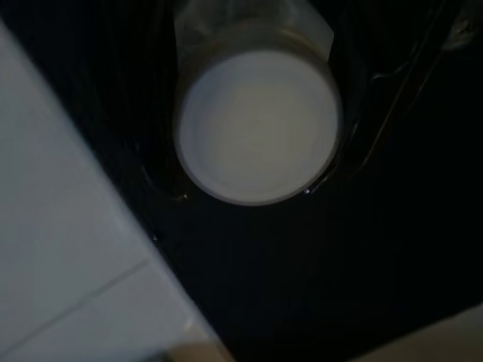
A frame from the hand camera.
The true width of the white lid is 3.2cm.
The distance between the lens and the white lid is 7.4cm.
